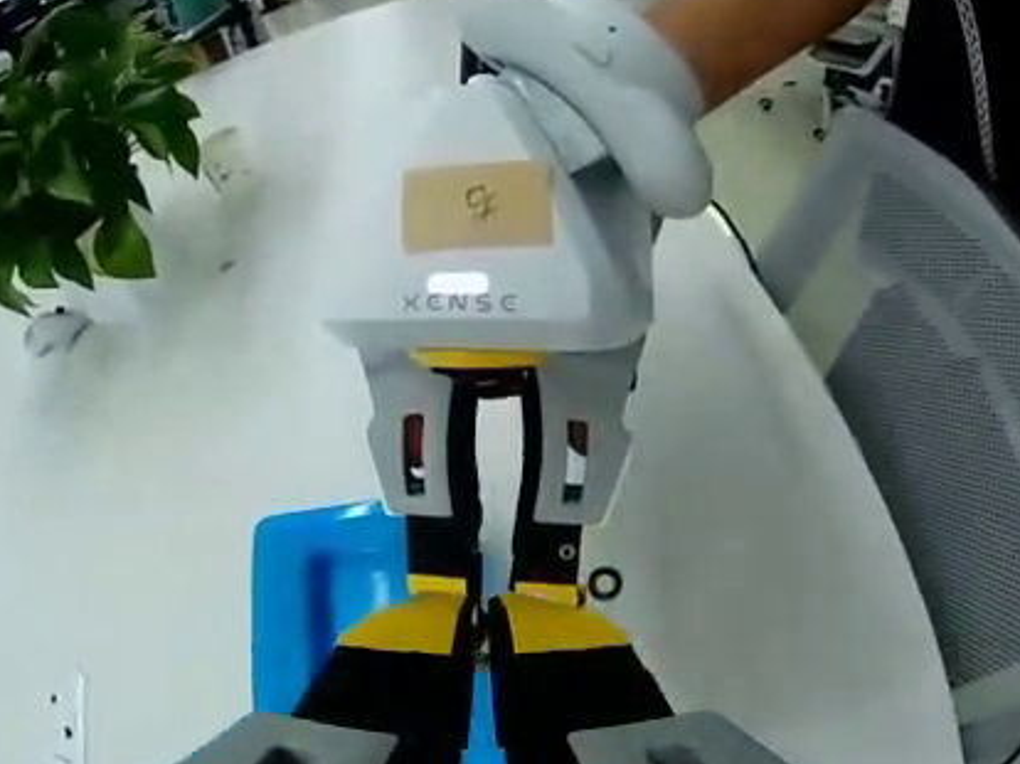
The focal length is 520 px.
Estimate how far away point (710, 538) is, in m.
0.26
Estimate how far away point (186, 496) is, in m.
0.34
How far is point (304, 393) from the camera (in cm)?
38.5
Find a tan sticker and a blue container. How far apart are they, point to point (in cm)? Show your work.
Tan sticker: pixel (464, 208), depth: about 8.4 cm
Blue container: pixel (328, 565), depth: about 29.1 cm
Gap across the image: about 17.5 cm
Depth gap = 29.1 - 8.4 = 20.7 cm
Straight-line distance = sqrt(gap across the image^2 + depth gap^2) = sqrt(17.5^2 + 20.7^2) = 27.1 cm
